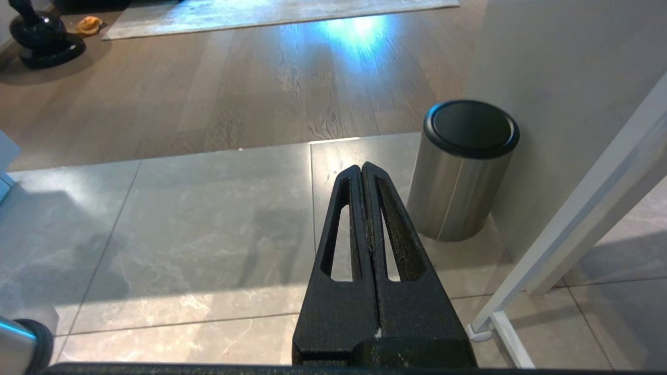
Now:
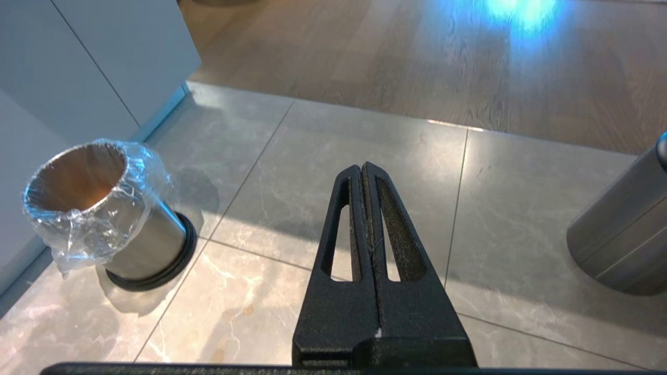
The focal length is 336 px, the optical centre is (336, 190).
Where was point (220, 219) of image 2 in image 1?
[78, 307]
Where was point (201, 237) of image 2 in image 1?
[58, 335]
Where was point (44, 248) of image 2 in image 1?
out of view
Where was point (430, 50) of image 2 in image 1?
[265, 82]
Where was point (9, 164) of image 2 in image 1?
out of view
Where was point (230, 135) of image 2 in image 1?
[75, 216]
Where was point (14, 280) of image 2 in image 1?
out of view
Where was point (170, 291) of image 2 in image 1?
out of view
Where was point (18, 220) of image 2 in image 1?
out of view
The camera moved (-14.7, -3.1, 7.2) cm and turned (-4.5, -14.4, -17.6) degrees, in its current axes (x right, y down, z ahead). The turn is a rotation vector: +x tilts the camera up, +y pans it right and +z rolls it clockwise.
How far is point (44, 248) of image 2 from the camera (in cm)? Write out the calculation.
In image 1: out of view, so can't triangulate
Depth by eye ≈ 85.2 cm
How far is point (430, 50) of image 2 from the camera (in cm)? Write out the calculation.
In image 1: (265, 82)
Lens distortion: small
Without the rotation = (265, 82) rotated by (4.5, 14.4, 17.6) degrees = (389, 49)
Disparity in x = 389 - 430 = -41 px
Pixels from centre = 389 - 336 = 53 px
Depth = (focal length · move right - pixels from centre · move ahead) / disparity = (336 · (-14.7) - 53 · 7.2) / (-41) = (-4939.2 - 381.6) / (-41) = -5320.8 / (-41) = 129.8 cm
